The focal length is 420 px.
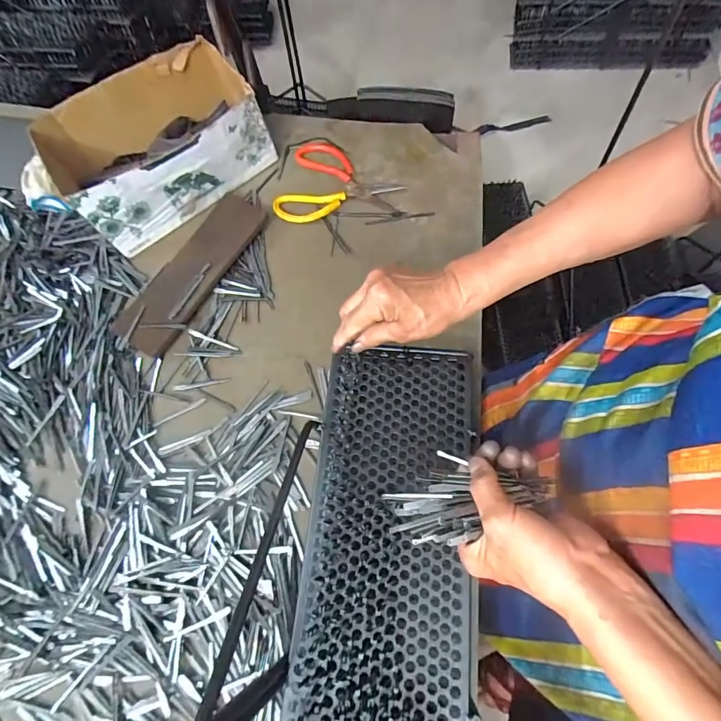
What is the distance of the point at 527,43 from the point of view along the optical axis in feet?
4.451

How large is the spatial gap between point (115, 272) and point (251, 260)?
0.201 m

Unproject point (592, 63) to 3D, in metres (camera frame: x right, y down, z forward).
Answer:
(0.745, -0.955, 1.349)

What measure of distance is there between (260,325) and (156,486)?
0.226m

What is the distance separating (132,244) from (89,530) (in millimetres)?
389

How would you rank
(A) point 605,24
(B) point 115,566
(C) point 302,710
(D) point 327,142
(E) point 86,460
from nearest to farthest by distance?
(C) point 302,710 → (B) point 115,566 → (E) point 86,460 → (D) point 327,142 → (A) point 605,24

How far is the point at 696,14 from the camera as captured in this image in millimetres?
1172

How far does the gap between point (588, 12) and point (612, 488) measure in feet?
5.018

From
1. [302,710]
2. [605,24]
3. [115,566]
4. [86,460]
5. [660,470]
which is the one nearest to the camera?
[660,470]

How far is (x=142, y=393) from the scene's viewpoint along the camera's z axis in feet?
1.714

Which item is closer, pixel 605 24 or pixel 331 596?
pixel 331 596

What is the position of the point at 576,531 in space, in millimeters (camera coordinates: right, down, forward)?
(146, 116, 285)

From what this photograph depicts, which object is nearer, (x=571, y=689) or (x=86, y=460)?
(x=571, y=689)

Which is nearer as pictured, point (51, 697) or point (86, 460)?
point (51, 697)

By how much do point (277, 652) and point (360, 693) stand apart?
0.107 meters

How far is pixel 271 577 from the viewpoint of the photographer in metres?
0.424

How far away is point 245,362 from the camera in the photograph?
21.13 inches

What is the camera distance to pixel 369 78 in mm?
1608

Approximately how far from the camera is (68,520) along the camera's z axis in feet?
1.534

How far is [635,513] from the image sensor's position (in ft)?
0.950

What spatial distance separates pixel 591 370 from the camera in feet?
1.396

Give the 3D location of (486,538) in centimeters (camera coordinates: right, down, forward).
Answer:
(8.8, 12.3, 29.1)

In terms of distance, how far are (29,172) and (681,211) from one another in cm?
84.8
